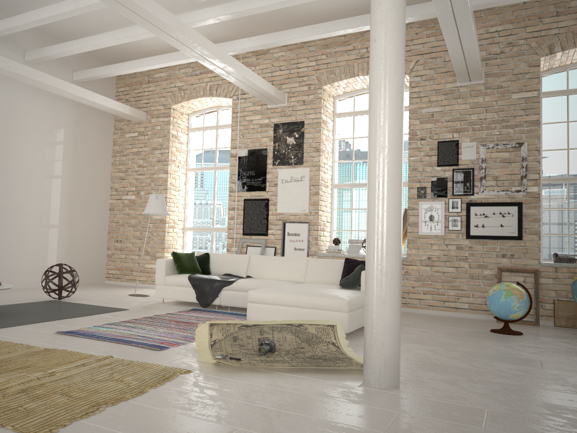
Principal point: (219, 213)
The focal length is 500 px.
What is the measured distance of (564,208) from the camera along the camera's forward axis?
24.3ft

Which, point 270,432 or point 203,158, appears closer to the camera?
point 270,432

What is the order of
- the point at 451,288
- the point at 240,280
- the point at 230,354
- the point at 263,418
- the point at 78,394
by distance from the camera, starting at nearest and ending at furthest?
1. the point at 263,418
2. the point at 78,394
3. the point at 230,354
4. the point at 240,280
5. the point at 451,288

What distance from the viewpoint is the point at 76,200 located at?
33.4ft

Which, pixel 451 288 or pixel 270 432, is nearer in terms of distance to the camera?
pixel 270 432

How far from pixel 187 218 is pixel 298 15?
182 inches

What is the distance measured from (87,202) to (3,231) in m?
2.07

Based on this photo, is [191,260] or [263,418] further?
[191,260]

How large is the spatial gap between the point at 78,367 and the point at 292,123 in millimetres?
6449

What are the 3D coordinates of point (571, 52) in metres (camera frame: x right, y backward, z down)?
(4.93, -7.04, -2.26)

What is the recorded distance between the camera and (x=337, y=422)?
8.70 ft

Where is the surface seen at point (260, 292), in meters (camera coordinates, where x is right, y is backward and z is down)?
(0.45, -5.55, 0.87)

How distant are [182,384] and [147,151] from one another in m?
7.81

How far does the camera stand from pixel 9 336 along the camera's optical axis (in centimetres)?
461

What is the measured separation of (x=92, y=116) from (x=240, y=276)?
512 centimetres

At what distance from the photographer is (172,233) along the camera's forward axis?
1039cm

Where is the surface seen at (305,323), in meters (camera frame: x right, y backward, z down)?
(0.80, -4.66, 1.01)

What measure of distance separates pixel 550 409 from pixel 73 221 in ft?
28.5

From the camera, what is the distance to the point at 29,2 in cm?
827

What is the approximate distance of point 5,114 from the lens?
8765 mm

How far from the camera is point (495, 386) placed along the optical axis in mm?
3499

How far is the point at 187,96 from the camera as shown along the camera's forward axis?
33.3ft

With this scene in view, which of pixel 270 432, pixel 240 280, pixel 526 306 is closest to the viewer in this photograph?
pixel 270 432
